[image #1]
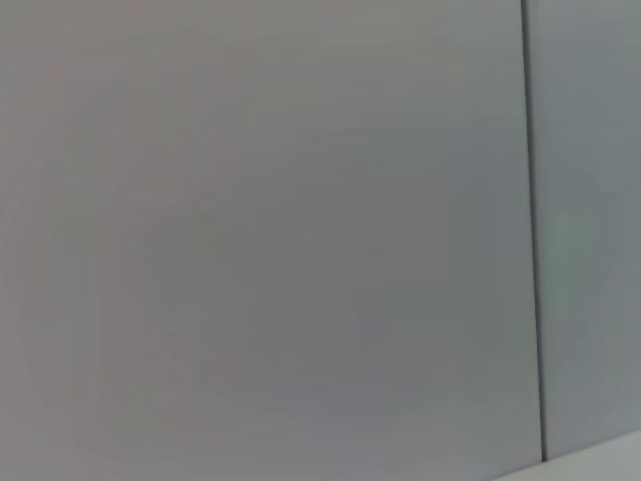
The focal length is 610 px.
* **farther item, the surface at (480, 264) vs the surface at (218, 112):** The surface at (480, 264).
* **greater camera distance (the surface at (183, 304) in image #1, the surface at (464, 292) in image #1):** The surface at (464, 292) in image #1.
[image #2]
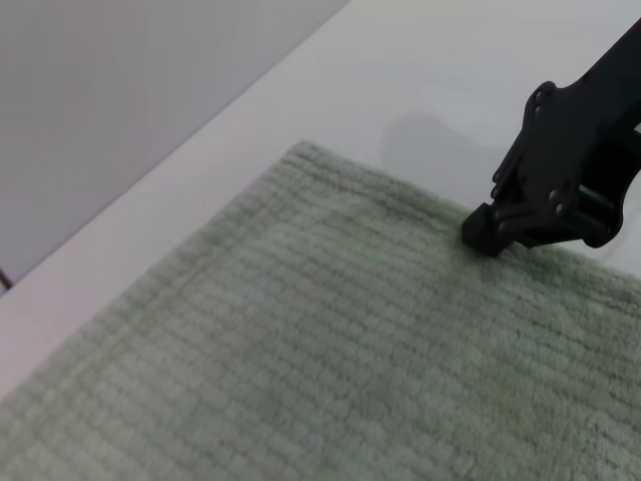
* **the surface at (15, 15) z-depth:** 28.7 cm.
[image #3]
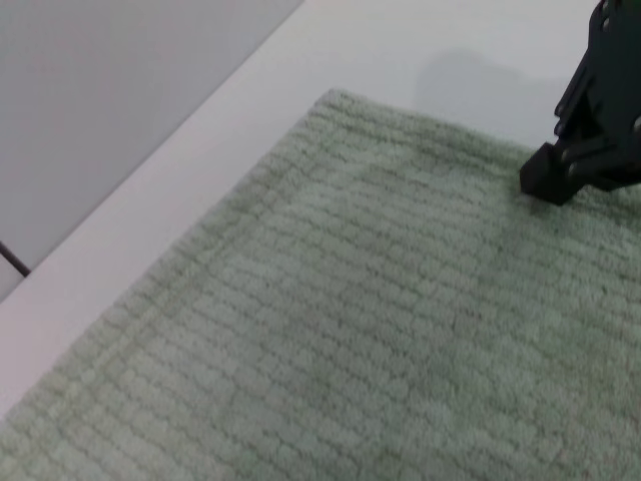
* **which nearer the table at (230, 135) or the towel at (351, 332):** The towel.
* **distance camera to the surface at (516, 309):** 24.0 cm.
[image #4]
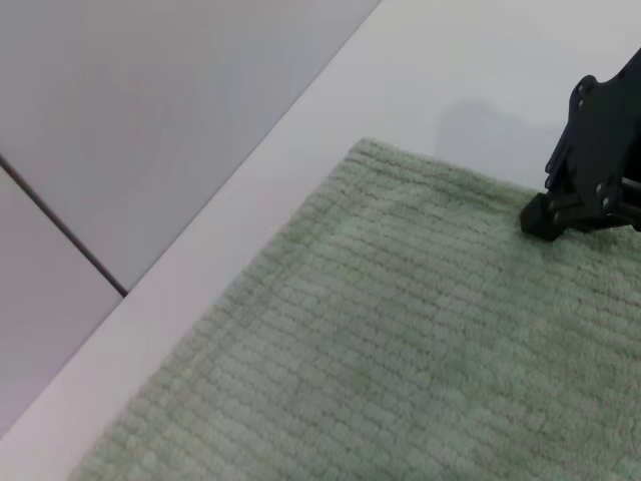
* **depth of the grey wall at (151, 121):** 36.9 cm.
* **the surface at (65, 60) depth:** 31.2 cm.
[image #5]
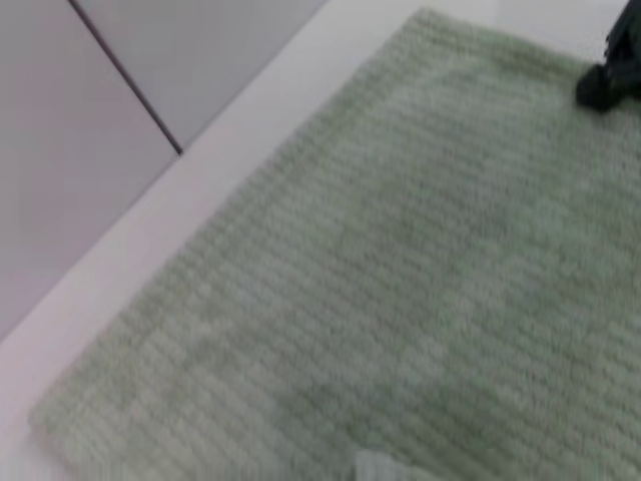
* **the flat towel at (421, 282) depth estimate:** 31.5 cm.
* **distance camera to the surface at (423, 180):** 34.7 cm.
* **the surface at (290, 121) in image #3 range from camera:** 34.6 cm.
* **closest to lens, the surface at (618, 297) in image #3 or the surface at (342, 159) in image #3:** The surface at (618, 297) in image #3.
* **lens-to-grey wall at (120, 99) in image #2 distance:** 35.7 cm.
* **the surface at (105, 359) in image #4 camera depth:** 37.5 cm.
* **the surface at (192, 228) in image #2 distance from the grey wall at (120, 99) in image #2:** 8.5 cm.
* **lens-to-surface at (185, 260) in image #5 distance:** 35.8 cm.
